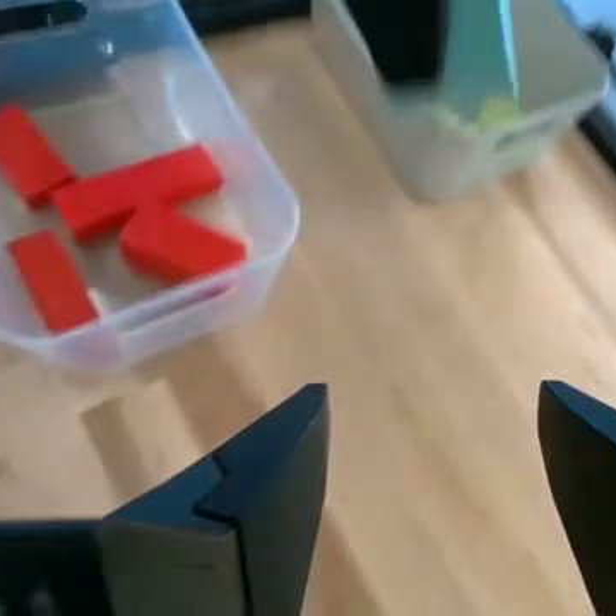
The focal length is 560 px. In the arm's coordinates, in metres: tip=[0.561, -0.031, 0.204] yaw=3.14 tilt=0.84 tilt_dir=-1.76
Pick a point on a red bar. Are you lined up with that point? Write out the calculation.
Red bar: pixel (173, 178)
Where the gripper would land if it went straight down: (327, 515)
Offset right in the image ≈ -0.104 m
Offset up in the image ≈ 0.182 m
Image right, in the arm's axes = (cos(yaw), sin(yaw)) = (cos(3.14), sin(3.14)) = (-1.000, 0.002)
Image up, in the arm's axes = (-sin(yaw), cos(yaw)) = (-0.002, -1.000)
Move = offset right × image right + offset up × image up = -0.104 × (-1.000, 0.002) + 0.182 × (-0.002, -1.000) = (0.104, -0.182) m
Goal = tip + move = (0.561, -0.031) + (0.104, -0.182) = (0.665, -0.213) m
Distance to move = √(0.104² + (-0.182)²) = 0.210 m
Lined up (within 0.02 m)? 0.210 ≥ 0.02, so no
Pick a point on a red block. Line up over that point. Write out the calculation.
Red block: pixel (9, 139)
Where the gripper would land if it went straight down: (327, 515)
Offset right in the image ≈ -0.195 m
Offset up in the image ≈ 0.193 m
Image right, in the arm's axes = (cos(yaw), sin(yaw)) = (cos(3.14), sin(3.14)) = (-1.000, 0.002)
Image up, in the arm's axes = (-sin(yaw), cos(yaw)) = (-0.002, -1.000)
Move = offset right × image right + offset up × image up = -0.195 × (-1.000, 0.002) + 0.193 × (-0.002, -1.000) = (0.195, -0.193) m
Goal = tip + move = (0.561, -0.031) + (0.195, -0.193) = (0.756, -0.224) m
Distance to move = √(0.195² + (-0.193)²) = 0.274 m
Lined up already (within 0.02 m)? 0.274 ≥ 0.02, so no
